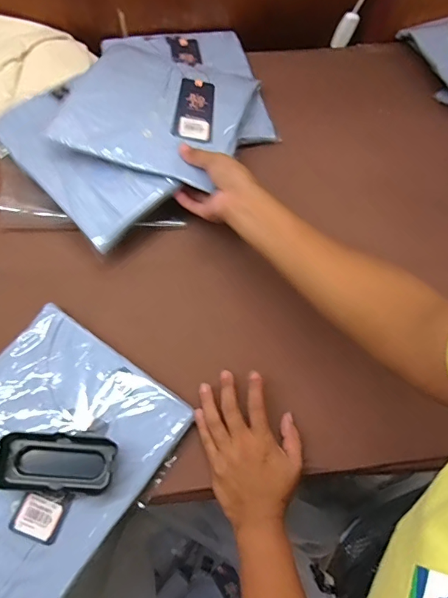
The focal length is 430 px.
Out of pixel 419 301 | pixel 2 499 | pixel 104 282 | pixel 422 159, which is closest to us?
pixel 419 301

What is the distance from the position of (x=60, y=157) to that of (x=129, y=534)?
2.205ft

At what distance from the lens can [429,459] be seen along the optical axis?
0.44 meters

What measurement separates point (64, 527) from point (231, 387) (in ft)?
0.68

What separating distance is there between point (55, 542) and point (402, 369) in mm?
356

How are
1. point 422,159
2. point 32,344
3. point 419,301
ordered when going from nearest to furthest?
point 419,301 → point 32,344 → point 422,159

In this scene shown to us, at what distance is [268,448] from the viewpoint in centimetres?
43.3

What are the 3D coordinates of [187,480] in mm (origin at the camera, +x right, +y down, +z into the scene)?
(-39, 191, 451)

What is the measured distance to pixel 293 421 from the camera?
1.517 ft

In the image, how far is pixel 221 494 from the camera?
1.417 ft

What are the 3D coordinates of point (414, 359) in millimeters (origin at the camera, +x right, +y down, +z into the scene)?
(164, 52, 368)

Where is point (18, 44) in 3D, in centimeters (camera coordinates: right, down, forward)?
(-29.3, -36.2, 60.9)

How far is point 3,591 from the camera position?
0.39m

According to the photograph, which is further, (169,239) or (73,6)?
(73,6)

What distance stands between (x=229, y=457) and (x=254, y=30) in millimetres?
702

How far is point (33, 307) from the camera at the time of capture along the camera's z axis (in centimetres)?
50.7

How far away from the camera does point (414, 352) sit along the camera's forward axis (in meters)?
0.37

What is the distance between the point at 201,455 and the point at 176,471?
0.03 metres

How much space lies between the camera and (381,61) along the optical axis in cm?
68.5

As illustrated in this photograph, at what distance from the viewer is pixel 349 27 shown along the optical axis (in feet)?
2.23

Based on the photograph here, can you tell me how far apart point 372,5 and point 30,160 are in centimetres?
55.4

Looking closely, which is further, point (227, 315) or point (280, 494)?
point (227, 315)

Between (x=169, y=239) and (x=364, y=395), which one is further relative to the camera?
(x=169, y=239)
